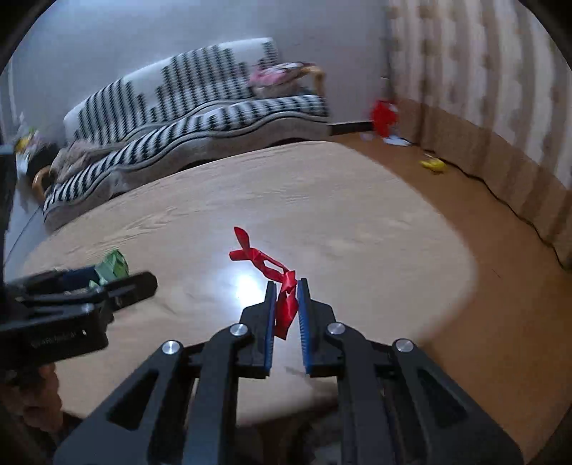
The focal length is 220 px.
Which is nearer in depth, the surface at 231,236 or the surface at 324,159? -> The surface at 231,236.
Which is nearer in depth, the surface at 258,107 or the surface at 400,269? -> The surface at 400,269.
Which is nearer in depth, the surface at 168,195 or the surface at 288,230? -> The surface at 288,230.
